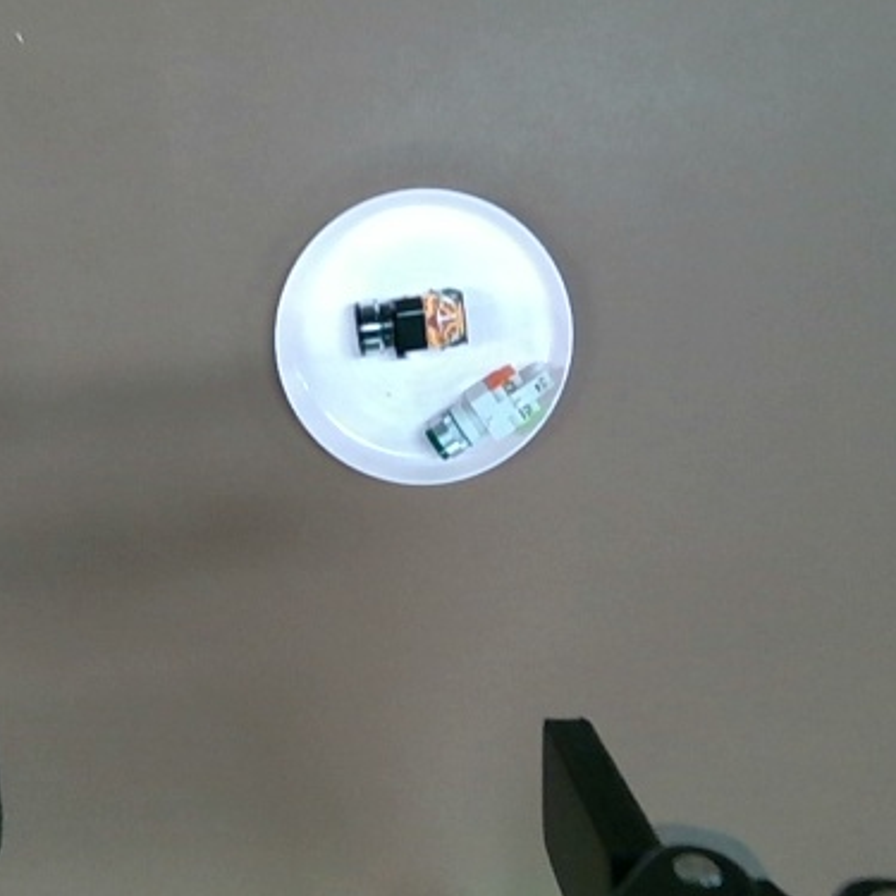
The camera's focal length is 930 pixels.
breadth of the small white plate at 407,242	18.5 centimeters
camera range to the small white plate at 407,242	57.8 centimeters
